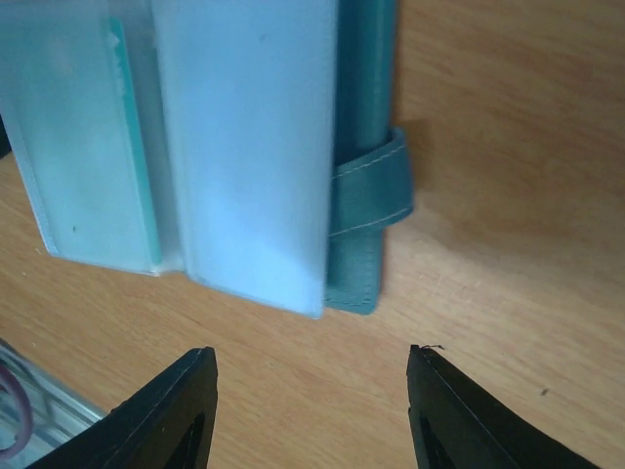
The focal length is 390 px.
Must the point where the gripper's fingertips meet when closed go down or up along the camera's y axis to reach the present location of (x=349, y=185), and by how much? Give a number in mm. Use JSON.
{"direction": "up", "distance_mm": 47}

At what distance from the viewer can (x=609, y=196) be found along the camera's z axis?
0.327 feet

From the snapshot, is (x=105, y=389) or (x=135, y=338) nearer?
(x=135, y=338)

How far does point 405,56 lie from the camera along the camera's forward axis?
104 mm

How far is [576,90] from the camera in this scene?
0.307 ft

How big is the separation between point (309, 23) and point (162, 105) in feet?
0.182

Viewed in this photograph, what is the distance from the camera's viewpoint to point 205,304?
0.549 ft

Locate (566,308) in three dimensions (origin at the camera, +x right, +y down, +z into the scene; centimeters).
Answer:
(7.7, 2.3, 11.4)

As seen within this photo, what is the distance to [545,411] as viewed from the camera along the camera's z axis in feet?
0.426

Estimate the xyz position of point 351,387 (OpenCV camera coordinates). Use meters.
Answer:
(0.017, 0.064, 0.156)

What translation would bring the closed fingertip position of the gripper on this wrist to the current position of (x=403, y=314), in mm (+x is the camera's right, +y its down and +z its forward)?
(32, -5, 39)

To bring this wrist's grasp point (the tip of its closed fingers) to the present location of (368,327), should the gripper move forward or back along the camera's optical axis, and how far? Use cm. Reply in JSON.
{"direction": "forward", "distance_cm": 4.7}

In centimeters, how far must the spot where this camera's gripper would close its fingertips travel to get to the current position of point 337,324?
5.2

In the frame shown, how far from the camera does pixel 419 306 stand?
0.431ft

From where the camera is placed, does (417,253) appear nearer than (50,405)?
Yes

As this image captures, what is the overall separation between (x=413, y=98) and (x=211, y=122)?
0.059m

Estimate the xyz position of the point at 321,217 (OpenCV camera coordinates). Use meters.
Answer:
(0.004, -0.004, 0.113)

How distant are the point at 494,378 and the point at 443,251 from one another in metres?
0.051

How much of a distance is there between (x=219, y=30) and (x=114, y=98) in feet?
0.142

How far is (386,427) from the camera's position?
0.519 ft

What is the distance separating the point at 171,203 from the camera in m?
0.135

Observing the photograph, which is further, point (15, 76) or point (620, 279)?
point (15, 76)

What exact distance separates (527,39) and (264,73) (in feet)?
0.219

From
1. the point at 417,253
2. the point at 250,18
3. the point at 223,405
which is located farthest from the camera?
the point at 223,405

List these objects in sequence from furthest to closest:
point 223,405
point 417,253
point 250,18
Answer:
point 223,405 > point 417,253 > point 250,18

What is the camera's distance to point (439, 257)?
12.2cm

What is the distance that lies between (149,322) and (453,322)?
13.9 centimetres
